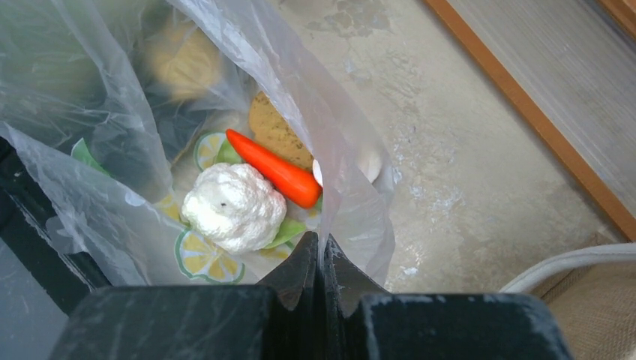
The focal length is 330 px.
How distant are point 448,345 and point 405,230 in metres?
0.398

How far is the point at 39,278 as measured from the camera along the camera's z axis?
1.456 ft

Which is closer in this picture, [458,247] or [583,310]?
[583,310]

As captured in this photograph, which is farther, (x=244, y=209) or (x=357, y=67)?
(x=357, y=67)

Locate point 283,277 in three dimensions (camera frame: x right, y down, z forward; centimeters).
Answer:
(-1.1, 2.6, 9.0)

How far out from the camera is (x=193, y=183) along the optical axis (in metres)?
0.417

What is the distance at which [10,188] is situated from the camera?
46.7cm

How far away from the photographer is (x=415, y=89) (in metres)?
0.435

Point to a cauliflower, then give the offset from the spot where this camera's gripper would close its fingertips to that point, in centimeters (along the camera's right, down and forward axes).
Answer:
(232, 206), offset (-9.7, -0.2, 20.6)

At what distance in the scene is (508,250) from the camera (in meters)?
0.400

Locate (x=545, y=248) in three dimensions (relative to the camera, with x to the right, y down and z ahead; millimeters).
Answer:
(272, 79, 395)

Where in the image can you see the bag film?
(352, 202)

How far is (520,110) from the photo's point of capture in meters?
0.396

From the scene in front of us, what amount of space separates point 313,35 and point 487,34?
0.233 meters

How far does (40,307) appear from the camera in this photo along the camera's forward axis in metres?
0.438

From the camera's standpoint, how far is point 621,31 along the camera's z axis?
0.412 meters

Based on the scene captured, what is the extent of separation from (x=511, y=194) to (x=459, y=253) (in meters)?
0.099

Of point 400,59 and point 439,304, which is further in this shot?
point 400,59

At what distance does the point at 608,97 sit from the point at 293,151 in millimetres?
403
